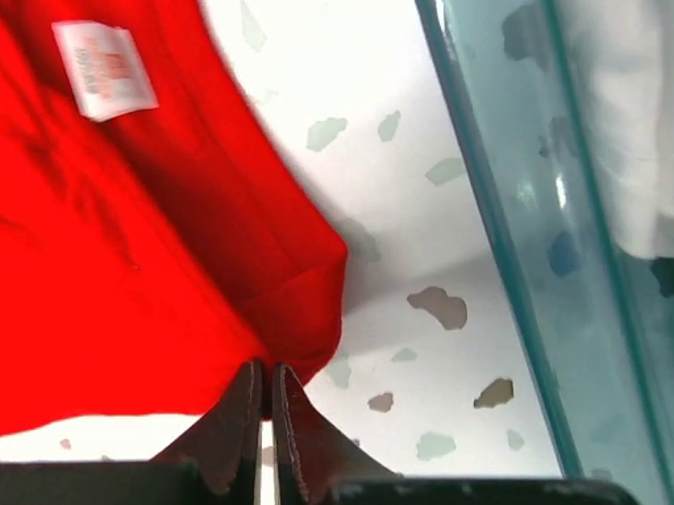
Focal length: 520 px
Is the red cloth nearer to the camera than the label, or the other way round?
The label
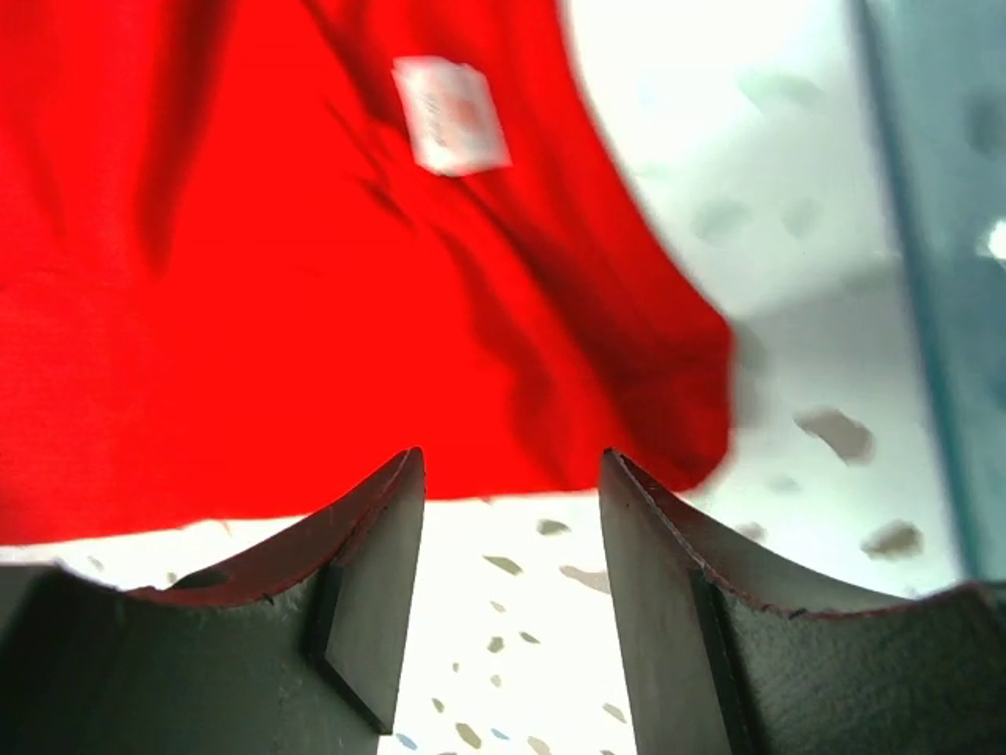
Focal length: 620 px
Is the red cloth nearer to the camera than the label, or the other way round?
The label
